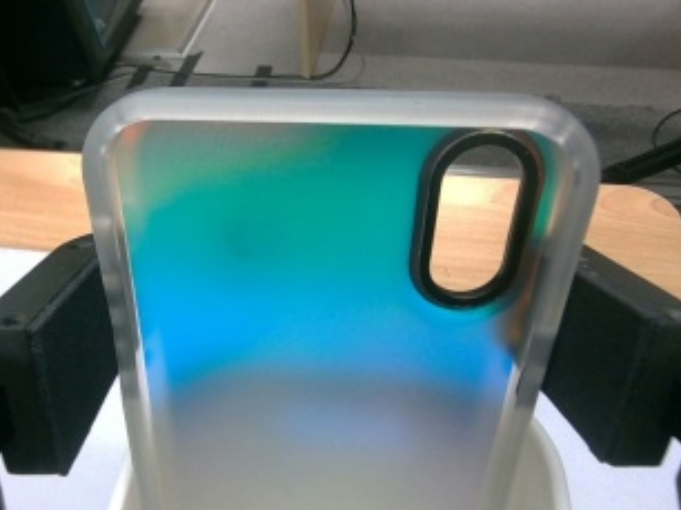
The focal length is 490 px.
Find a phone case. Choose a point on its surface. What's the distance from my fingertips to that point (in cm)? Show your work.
Where the fingertips would meet: at (317, 295), depth: about 11.2 cm
Phone case: at (321, 310), depth: about 8.6 cm
Ahead = object depth - fingertip depth = 8.6 - 11.2 = -2.6 cm
Right of the fingertips: about -0.1 cm
Down from the fingertips: about 0.1 cm
Total distance = sqrt(ahead^2 + right^2 + down^2) = sqrt((-2.6)^2 + (-0.1)^2 + 0.1^2) = 2.6 cm
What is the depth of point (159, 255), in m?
0.082
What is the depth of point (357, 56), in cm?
150.8
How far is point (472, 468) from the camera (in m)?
0.097
